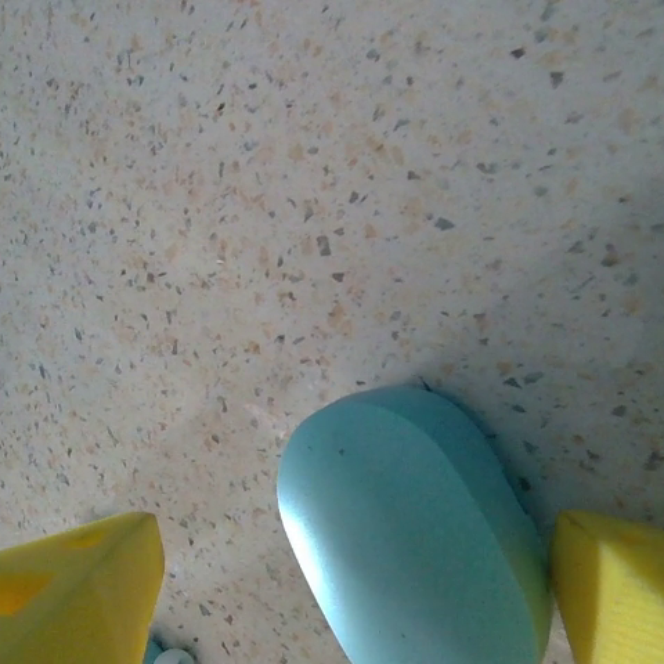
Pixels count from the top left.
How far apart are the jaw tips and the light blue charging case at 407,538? 1.1 cm.
